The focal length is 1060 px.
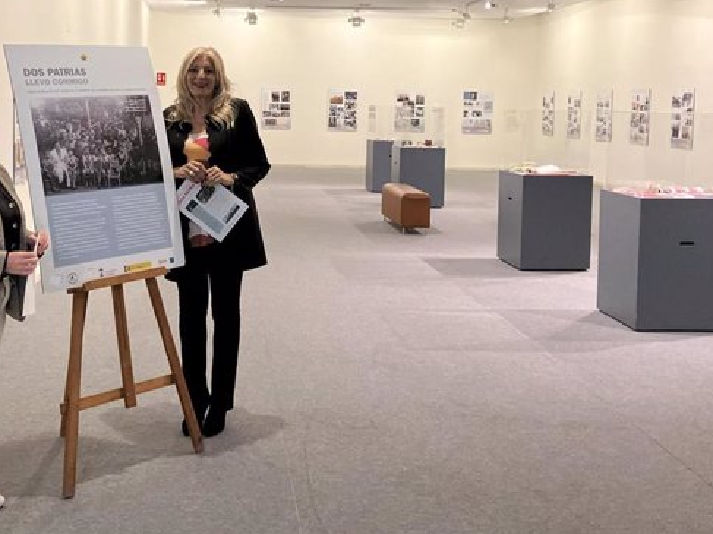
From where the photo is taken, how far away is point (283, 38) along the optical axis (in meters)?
27.8

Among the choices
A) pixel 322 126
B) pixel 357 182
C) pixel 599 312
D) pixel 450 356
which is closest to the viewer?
pixel 450 356

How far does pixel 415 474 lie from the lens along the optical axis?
473 cm

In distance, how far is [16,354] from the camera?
263 inches

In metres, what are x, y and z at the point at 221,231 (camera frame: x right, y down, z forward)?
(-0.62, -0.16, 4.81)

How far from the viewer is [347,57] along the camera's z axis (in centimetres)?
2816

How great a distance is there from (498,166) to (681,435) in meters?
23.4

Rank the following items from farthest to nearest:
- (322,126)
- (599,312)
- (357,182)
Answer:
(322,126)
(357,182)
(599,312)

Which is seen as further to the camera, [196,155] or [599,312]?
[599,312]

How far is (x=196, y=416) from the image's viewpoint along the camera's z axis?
5125 millimetres

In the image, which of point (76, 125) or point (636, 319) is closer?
point (76, 125)

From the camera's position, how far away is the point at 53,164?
4.18 m

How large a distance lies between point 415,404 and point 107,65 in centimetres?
257

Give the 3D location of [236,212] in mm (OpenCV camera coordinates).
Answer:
(-551, -249, 4831)

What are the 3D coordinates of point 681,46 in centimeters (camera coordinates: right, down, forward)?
(573, -391, 1895)

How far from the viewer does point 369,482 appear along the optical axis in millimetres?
4618

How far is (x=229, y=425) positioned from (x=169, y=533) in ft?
4.53

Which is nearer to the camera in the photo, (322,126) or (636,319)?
(636,319)

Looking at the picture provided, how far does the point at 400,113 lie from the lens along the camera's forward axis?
20.5 metres

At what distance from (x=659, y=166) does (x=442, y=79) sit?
68.7ft

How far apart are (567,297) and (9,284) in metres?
6.20

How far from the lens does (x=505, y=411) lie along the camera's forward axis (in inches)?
227

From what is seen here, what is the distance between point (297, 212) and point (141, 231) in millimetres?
11405
